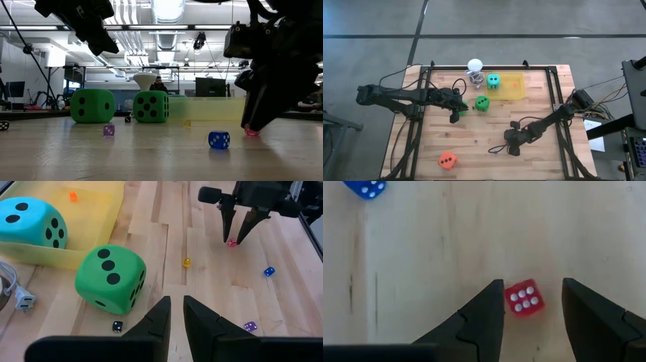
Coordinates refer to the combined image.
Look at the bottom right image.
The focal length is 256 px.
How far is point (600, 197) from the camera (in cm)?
12.5
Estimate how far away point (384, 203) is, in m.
0.130
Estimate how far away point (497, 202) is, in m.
0.127
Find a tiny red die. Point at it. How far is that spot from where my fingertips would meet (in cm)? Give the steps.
Where the fingertips would meet: at (539, 294), depth ≈ 10.9 cm
Tiny red die: at (524, 298), depth ≈ 11.5 cm
Ahead = object depth - fingertip depth = 11.5 - 10.9 = 0.6 cm
Right of the fingertips ≈ -0.6 cm
Down from the fingertips ≈ 0.3 cm
Distance = √(ahead² + right² + down²) = √(0.6² + (-0.6)² + 0.3²) = 0.9 cm
